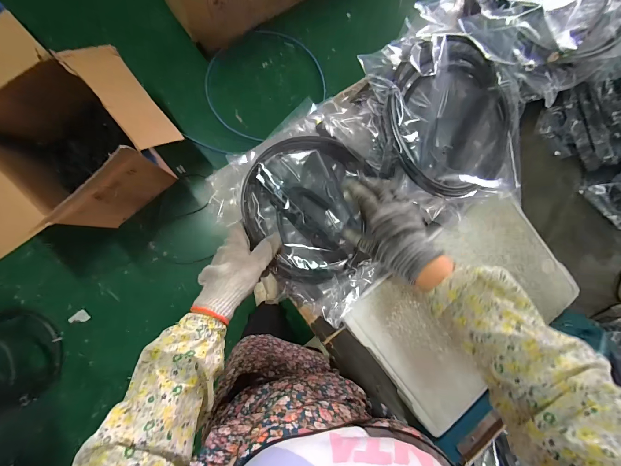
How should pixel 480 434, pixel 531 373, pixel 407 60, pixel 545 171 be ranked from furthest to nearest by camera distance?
pixel 545 171, pixel 480 434, pixel 407 60, pixel 531 373

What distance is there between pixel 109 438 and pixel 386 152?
46.6cm

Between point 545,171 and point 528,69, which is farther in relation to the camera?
point 545,171

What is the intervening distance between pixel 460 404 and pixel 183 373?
459 mm

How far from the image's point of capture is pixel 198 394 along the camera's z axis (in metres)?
0.324

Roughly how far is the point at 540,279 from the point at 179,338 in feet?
2.074

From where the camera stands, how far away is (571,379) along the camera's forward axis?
0.836 ft

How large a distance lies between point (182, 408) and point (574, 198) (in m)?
0.826

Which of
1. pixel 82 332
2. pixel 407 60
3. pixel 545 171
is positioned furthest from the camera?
pixel 82 332

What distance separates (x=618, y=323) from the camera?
0.601m

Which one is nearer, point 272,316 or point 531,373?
point 531,373

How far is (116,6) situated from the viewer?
1.283 meters

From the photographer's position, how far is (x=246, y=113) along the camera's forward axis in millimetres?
1297

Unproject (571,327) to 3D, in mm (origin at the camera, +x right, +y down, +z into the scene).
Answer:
(491, 179, 529)

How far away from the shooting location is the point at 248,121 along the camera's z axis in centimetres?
130.9

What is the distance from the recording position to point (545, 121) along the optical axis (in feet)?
1.976

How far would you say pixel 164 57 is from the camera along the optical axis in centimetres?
150.2

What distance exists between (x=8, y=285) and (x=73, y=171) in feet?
1.803

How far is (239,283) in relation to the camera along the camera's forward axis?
361 millimetres

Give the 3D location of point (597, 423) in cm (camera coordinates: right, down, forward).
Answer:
(24.1, 16.0, 23.6)

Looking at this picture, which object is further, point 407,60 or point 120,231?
point 120,231

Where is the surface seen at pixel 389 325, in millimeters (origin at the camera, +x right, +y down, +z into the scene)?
(139, 162, 491)

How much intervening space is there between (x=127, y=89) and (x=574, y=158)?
1249 mm
